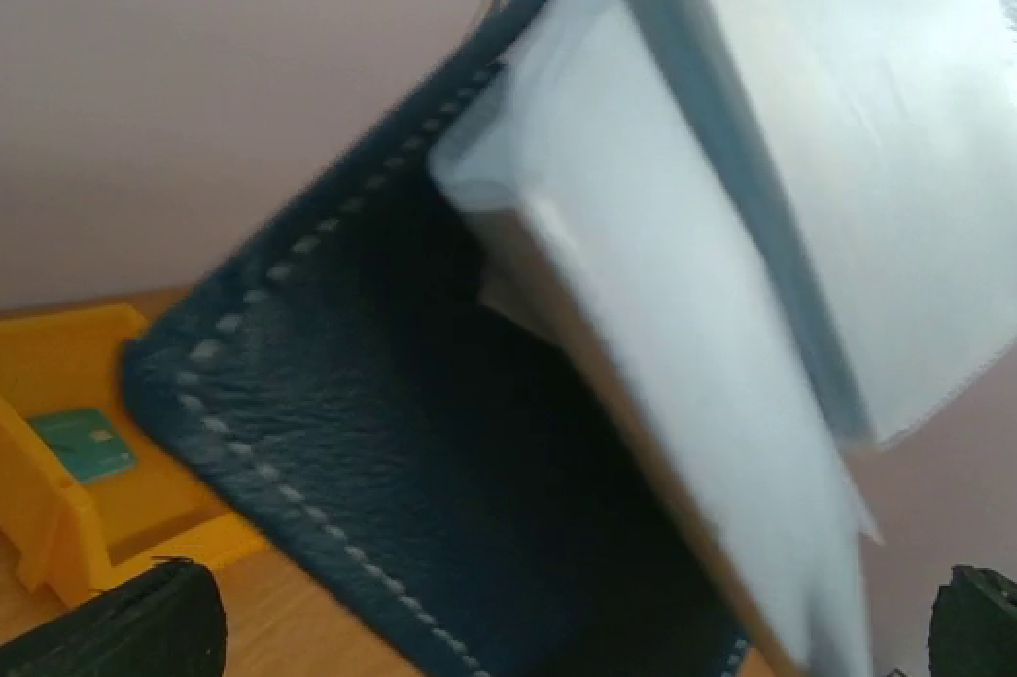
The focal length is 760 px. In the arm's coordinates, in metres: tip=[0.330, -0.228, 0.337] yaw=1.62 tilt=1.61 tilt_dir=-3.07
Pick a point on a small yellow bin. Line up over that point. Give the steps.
Small yellow bin: pixel (86, 537)
Where the gripper would land: (576, 608)
Gap right in the image ≈ -0.129 m
Gap up in the image ≈ 0.218 m
Image right, in the arm's axes = (cos(yaw), sin(yaw)) = (cos(1.62), sin(1.62)) = (-0.049, 0.999)
Image up, in the arm's axes = (-sin(yaw), cos(yaw)) = (-0.999, -0.049)
Move = gap right * image right + gap up * image up = -0.129 * (-0.049, 0.999) + 0.218 * (-0.999, -0.049) = (-0.211, -0.140) m
New position = tip + move = (0.330, -0.228) + (-0.211, -0.140) = (0.119, -0.368) m
Length of the move = sqrt((-0.211)^2 + (-0.140)^2) = 0.253 m
Lined up to begin with (within 0.02 m)? 0.253 >= 0.02, so no
